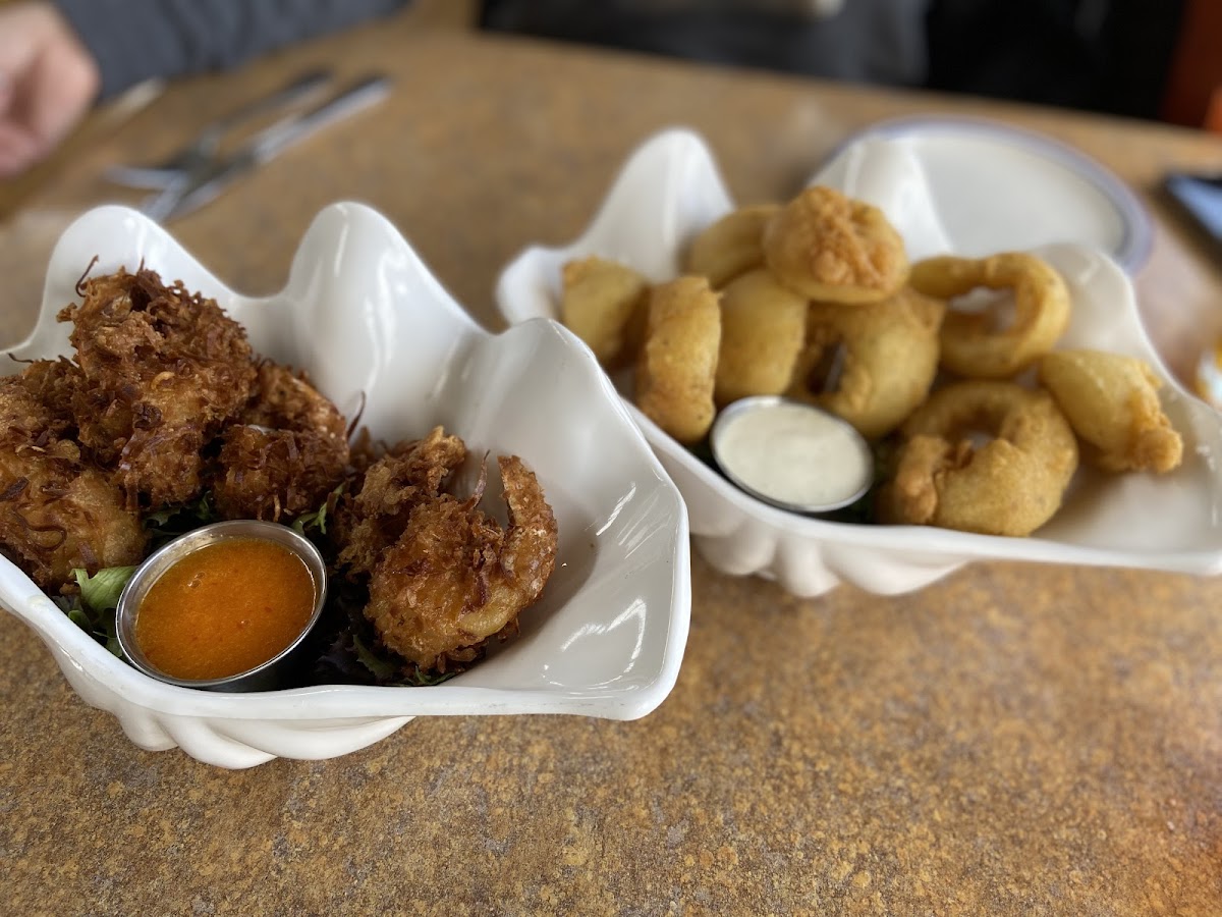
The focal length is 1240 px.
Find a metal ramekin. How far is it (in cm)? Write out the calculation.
Location: (193, 544)
Endpoints: (117, 632), (325, 563)
Apparent size = √((325 - 117)² + (632 - 563)²) = 219 px
True size ≈ 6.9 cm
Depth = focal length × true size / apparent size = 1240 × 6.9 / 219 = 39.1 cm
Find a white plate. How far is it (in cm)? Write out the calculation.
Location: (1008, 189)
Endpoints: (849, 140), (1153, 230)
Apparent size = √((1153 - 849)² + (230 - 140)²) = 317 px
True size ≈ 17.0 cm
Depth = focal length × true size / apparent size = 1240 × 17.0 / 317 = 66.5 cm
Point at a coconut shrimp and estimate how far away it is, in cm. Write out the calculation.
Location: (463, 571)
Endpoints: (387, 647), (542, 493)
Apparent size = √((542 - 387)² + (647 - 493)²) = 218 px
True size ≈ 6.6 cm
Depth = focal length × true size / apparent size = 1240 × 6.6 / 218 = 37.5 cm
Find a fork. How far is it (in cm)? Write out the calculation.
Location: (214, 136)
Endpoints: (116, 182), (329, 72)
Apparent size = √((329 - 116)² + (182 - 72)²) = 240 px
True size ≈ 12.7 cm
Depth = focal length × true size / apparent size = 1240 × 12.7 / 240 = 65.6 cm
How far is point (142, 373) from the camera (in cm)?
39.5
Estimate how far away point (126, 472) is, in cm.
38.9
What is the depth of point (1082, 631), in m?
0.471
